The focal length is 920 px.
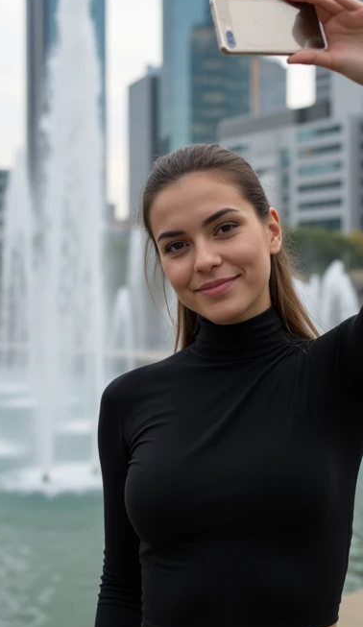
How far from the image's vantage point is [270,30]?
53.6 inches

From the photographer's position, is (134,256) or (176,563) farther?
(134,256)

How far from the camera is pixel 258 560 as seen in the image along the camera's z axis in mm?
1528

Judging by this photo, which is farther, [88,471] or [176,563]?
[88,471]

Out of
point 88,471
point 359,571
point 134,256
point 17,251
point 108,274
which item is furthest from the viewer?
point 108,274

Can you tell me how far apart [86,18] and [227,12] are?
48.4 ft

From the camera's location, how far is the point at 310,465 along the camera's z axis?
5.07 feet

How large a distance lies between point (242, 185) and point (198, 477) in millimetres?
554

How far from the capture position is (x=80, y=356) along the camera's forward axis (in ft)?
101

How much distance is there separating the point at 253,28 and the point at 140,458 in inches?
30.8

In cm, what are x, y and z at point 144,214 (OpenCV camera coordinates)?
(-7, -20, 185)

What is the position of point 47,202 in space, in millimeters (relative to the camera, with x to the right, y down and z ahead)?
(-2389, -1990, 16473)

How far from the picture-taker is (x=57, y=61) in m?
15.4

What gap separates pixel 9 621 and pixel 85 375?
18722mm

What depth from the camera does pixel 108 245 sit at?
205ft

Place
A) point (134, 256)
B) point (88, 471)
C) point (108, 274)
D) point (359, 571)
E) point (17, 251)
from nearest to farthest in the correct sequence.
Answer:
point (359, 571), point (88, 471), point (134, 256), point (17, 251), point (108, 274)

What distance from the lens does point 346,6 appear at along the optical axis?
141cm

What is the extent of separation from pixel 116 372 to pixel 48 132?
943cm

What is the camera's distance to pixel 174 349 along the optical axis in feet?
6.81

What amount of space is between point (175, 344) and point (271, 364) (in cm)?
37

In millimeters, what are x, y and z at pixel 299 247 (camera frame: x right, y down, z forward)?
(310, -175, 2409)

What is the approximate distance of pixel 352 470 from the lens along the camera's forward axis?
165cm

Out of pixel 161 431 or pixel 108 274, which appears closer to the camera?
pixel 161 431
